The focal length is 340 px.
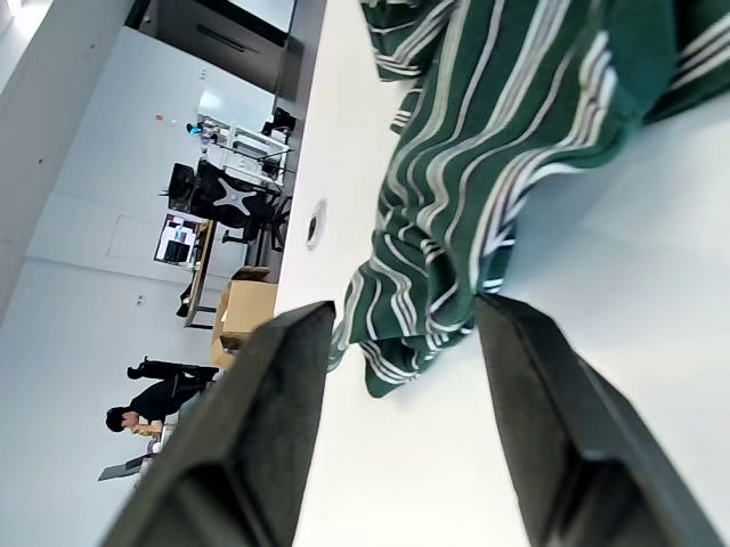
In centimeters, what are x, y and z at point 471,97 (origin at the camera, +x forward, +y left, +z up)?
(17.8, -4.9, 10.0)

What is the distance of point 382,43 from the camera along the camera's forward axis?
25.2 centimetres

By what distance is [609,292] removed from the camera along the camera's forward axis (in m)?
0.123

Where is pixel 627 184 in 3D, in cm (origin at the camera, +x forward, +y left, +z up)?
(12.3, -8.9, 3.8)

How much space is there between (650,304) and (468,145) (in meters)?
0.105

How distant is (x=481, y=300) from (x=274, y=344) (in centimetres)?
5.2

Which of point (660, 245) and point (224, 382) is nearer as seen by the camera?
point (224, 382)

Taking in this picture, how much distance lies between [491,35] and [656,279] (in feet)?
0.457

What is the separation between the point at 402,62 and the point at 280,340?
10.14 inches

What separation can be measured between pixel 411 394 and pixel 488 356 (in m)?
0.131

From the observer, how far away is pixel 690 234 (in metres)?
0.107

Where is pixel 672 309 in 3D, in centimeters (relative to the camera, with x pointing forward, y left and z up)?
(10.8, -9.2, -0.5)

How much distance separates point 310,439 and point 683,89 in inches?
6.15

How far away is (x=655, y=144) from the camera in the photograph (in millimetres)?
118

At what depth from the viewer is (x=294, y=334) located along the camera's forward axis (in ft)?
0.240

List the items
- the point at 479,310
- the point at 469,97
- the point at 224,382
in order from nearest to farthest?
the point at 224,382 < the point at 479,310 < the point at 469,97

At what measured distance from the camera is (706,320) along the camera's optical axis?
0.329 ft

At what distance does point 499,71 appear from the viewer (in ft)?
0.545

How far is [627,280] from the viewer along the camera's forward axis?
0.119 meters

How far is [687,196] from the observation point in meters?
0.109

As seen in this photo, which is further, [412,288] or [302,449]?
[412,288]

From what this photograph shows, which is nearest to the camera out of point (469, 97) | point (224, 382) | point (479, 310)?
point (224, 382)

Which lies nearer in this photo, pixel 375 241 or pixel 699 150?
pixel 699 150
